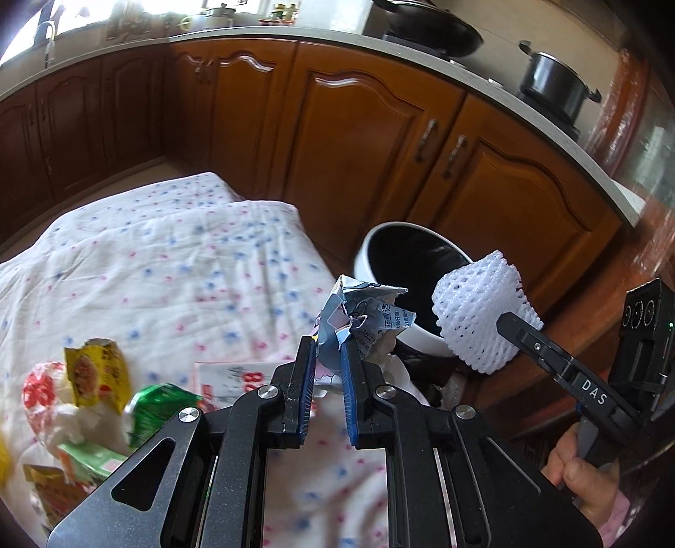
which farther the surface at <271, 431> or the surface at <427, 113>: the surface at <427, 113>
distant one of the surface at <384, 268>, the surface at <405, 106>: the surface at <405, 106>
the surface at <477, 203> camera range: 0.482 m
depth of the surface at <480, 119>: 0.380 m
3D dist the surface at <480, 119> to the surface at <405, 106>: 0.163 m
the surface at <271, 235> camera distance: 0.307 m
